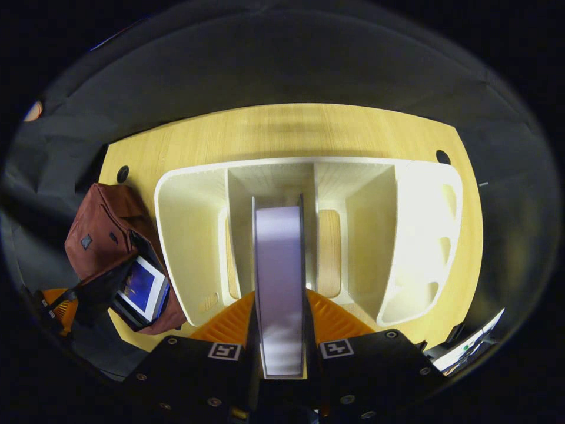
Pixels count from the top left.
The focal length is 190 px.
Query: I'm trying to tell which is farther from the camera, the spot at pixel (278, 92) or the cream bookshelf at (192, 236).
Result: The spot at pixel (278, 92) lies farther out.
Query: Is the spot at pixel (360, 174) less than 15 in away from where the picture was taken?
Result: yes
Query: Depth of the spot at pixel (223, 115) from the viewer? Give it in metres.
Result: I'd say 0.384 m.
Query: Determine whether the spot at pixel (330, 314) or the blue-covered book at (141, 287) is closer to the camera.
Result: The spot at pixel (330, 314) is nearer.
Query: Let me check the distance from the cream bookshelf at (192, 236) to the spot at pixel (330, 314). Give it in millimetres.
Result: Best guess: 222 mm.
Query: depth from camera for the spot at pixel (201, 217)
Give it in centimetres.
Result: It's 27.9 cm away.
